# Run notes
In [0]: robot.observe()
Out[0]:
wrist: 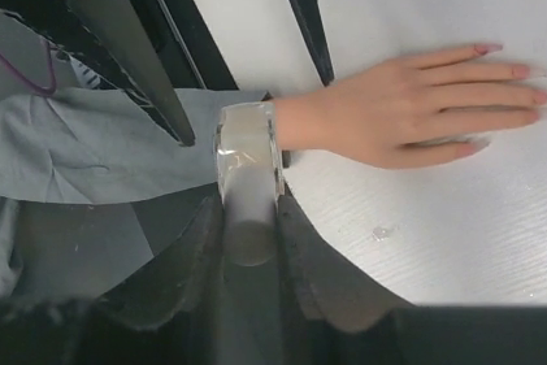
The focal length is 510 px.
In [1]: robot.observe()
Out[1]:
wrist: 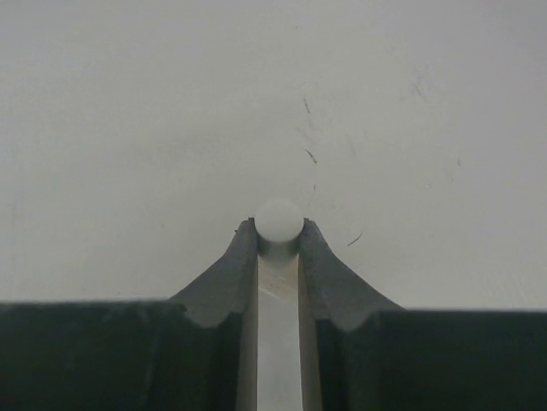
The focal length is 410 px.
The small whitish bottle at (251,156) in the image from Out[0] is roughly 1.9 cm across.
